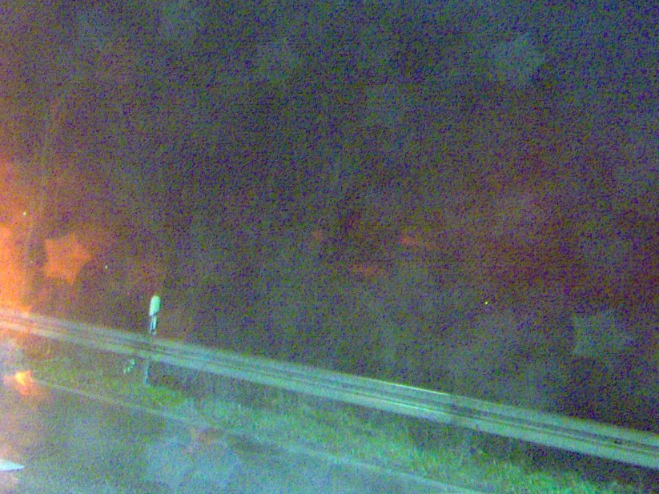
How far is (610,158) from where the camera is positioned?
28.4m

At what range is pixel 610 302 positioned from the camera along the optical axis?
89.3 ft

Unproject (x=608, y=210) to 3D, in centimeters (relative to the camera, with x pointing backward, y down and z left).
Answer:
(-2665, -105, -854)

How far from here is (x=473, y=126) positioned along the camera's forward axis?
43.4ft

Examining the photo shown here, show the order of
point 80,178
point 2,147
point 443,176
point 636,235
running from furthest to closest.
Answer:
point 636,235, point 80,178, point 2,147, point 443,176

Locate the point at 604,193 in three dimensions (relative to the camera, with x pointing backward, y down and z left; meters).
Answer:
(-25.69, -1.52, -8.11)

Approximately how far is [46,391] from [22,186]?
22.9 feet

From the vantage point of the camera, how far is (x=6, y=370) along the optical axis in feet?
32.7

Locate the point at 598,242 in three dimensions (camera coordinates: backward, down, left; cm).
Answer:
(-2488, -8, -769)

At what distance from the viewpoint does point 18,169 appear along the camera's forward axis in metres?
18.5

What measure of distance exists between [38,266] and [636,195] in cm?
1799

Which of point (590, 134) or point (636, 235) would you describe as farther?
point (636, 235)

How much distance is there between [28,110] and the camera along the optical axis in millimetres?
16254

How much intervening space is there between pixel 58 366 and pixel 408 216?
6.19 meters

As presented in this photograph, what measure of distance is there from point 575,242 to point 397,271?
16.3 meters

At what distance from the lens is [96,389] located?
9513 mm

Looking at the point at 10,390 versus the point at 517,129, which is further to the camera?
the point at 517,129

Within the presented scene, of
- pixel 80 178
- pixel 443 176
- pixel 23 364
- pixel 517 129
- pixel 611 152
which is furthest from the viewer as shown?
pixel 611 152

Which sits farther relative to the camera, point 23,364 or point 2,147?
point 2,147

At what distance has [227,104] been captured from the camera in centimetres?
1318

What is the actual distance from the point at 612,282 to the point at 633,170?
3760 mm

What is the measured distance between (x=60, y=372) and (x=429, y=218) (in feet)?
20.5

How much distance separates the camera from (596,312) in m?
27.9
